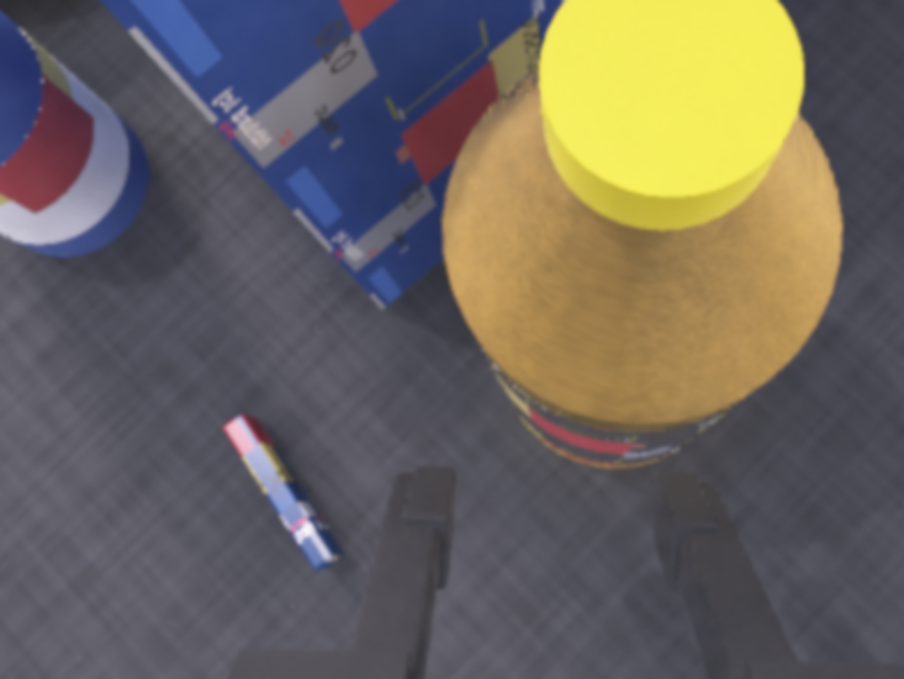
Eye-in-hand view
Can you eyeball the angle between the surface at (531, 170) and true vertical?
28 degrees

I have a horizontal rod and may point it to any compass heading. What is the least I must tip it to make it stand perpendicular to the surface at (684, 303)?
28 degrees

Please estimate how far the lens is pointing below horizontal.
77 degrees

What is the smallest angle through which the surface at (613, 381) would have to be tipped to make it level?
61 degrees

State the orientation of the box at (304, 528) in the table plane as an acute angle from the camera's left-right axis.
56 degrees

